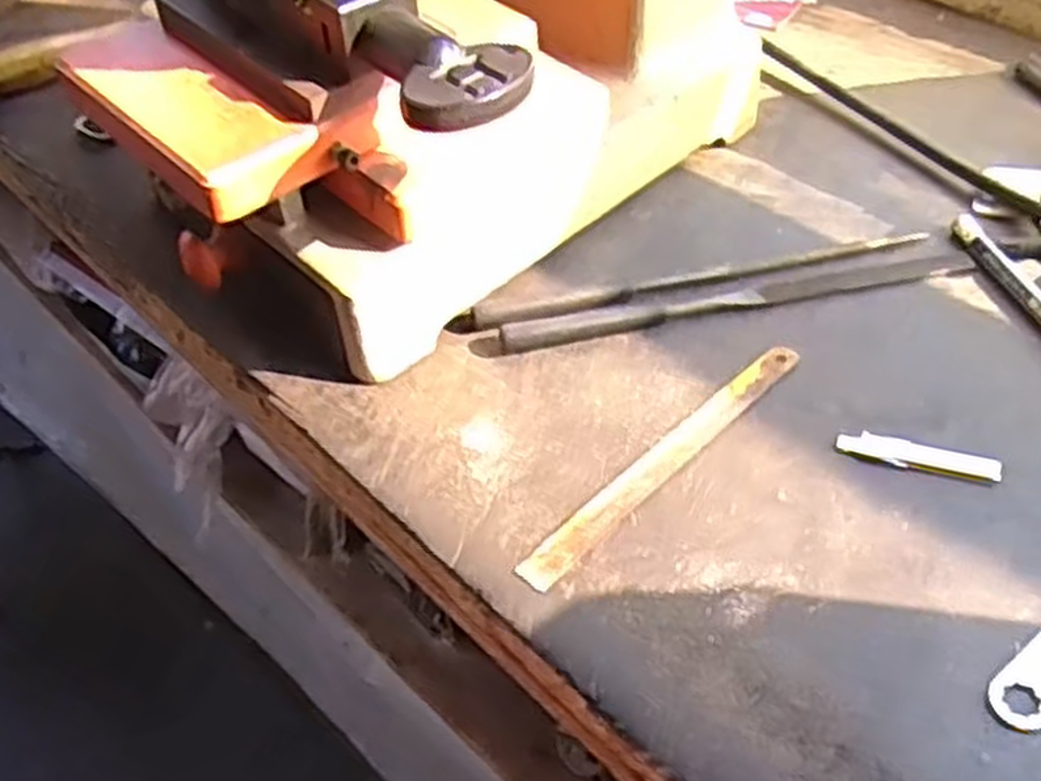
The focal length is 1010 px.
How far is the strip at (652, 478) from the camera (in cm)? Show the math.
Opposite edges: (526, 584), (786, 348)
Real size ≈ 11.3 cm
Size in the image = √((786 − 526)² + (584 − 348)²) = 351 px
Distance from the camera = focal length × real size ÷ size in the image = 1010 × 11.3 ÷ 351 = 32.5 cm
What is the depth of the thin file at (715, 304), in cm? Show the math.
Opposite edges: (499, 342), (969, 263)
Real size ≈ 17.2 cm
Size in the image = √((969 − 499)² + (342 − 263)²) = 477 px
Distance from the camera = focal length × real size ÷ size in the image = 1010 × 17.2 ÷ 477 = 36.4 cm
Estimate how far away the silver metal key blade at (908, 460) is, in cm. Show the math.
Opposite edges: (835, 439), (1002, 476)
Real size ≈ 5.4 cm
Size in the image = √((1002 − 835)² + (476 − 439)²) = 171 px
Distance from the camera = focal length × real size ÷ size in the image = 1010 × 5.4 ÷ 171 = 31.9 cm
